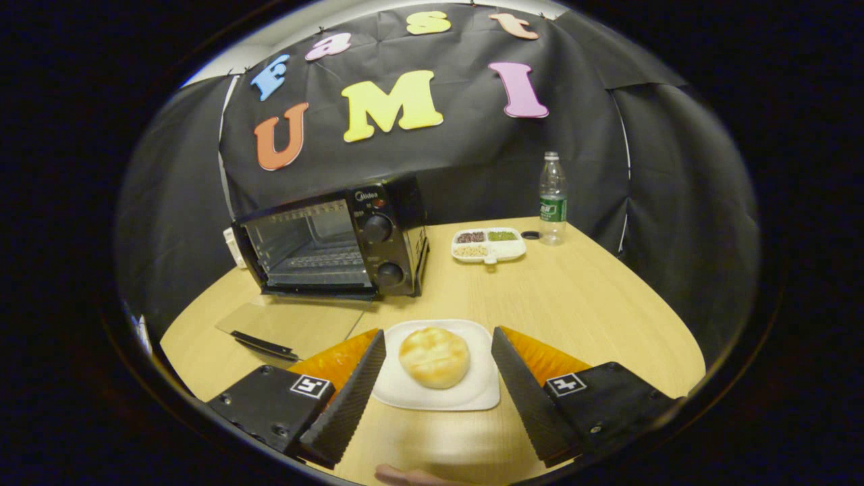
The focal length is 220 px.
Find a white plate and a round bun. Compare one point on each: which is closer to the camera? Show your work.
White plate: pixel (505, 250), depth ≈ 41.5 cm
Round bun: pixel (433, 349), depth ≈ 18.8 cm
Compare the depths: 18.8 < 41.5
Closer: round bun
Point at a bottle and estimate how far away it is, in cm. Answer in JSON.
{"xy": [553, 183], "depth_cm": 36.7}
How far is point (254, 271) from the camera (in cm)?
30.0
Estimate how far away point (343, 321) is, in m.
0.302
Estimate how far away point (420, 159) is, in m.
0.652
